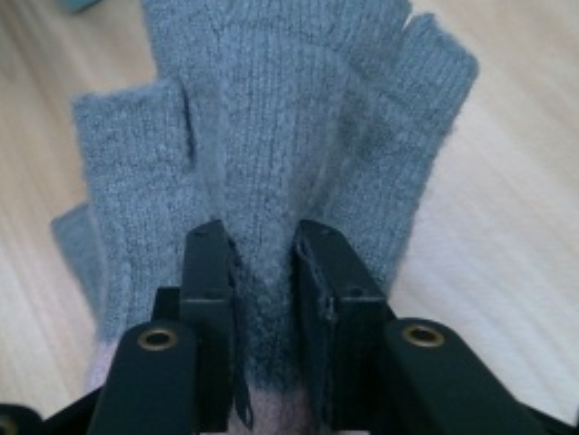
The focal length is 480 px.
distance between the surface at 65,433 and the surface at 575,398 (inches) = 8
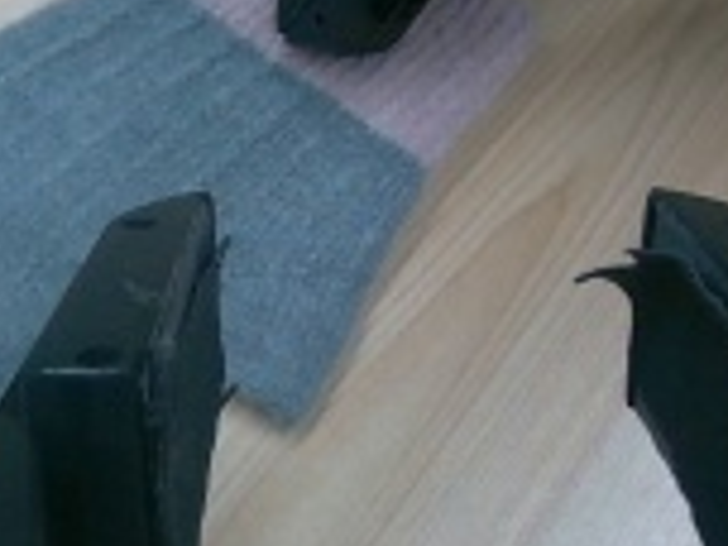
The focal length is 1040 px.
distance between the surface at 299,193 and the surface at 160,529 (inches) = 6
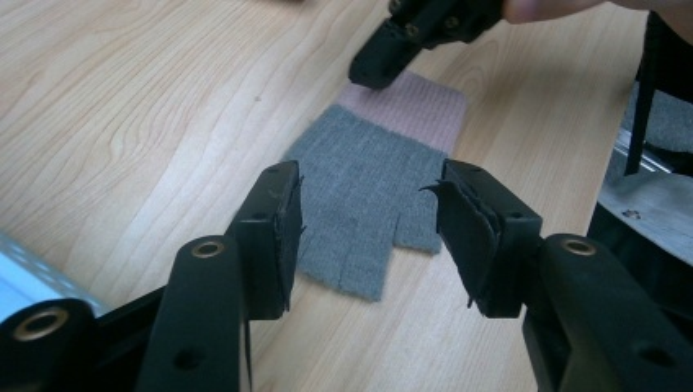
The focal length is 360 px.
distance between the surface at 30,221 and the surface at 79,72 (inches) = 4
